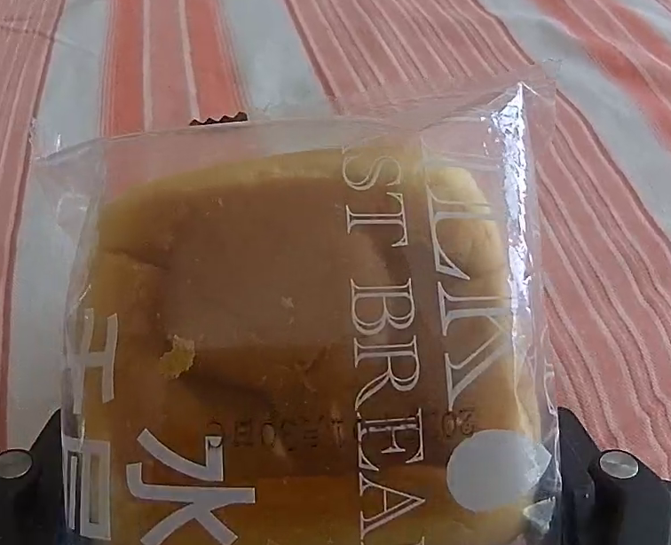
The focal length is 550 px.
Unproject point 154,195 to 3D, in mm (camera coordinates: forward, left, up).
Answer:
(88, 30, 13)

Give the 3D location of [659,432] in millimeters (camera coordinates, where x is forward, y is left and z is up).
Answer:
(107, -75, -39)

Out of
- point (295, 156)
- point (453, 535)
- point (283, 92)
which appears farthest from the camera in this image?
point (283, 92)

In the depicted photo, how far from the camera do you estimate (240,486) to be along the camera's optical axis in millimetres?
72

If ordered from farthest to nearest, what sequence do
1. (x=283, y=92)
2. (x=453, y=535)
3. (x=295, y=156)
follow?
(x=283, y=92)
(x=295, y=156)
(x=453, y=535)

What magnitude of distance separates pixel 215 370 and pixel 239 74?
13.2 centimetres

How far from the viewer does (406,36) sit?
0.620 feet

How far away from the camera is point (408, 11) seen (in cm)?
19.9

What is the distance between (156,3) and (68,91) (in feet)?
0.209

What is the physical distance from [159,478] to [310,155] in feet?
0.188

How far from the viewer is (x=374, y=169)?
0.294 ft

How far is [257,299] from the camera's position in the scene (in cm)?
8.2

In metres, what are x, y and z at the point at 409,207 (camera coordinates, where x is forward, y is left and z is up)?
(0.087, -0.012, 0.010)

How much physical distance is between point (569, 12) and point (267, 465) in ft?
0.710

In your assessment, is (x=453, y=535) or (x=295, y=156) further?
(x=295, y=156)

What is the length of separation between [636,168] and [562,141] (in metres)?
0.026

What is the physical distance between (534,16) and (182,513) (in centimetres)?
21.5

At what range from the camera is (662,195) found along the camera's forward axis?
145mm

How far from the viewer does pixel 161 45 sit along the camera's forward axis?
0.191m

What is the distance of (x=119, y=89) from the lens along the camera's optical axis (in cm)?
17.7

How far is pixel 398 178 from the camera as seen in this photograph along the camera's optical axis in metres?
0.089

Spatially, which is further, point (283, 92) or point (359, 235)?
point (283, 92)
